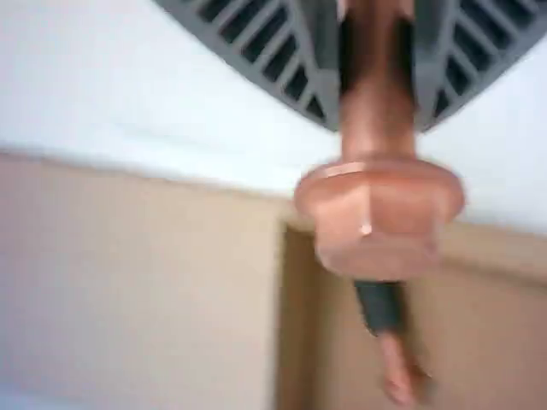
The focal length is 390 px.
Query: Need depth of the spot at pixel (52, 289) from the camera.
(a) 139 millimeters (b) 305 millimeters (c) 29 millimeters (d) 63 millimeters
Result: (b)
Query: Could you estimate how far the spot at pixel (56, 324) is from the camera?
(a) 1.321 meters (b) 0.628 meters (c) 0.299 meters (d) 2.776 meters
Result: (c)
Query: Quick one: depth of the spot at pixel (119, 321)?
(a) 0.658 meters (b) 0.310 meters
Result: (b)
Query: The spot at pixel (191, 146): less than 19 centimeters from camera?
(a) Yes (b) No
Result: (b)
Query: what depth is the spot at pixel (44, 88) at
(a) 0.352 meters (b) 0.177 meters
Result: (a)
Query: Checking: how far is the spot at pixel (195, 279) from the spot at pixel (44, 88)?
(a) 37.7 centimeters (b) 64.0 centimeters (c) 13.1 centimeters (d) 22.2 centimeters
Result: (d)
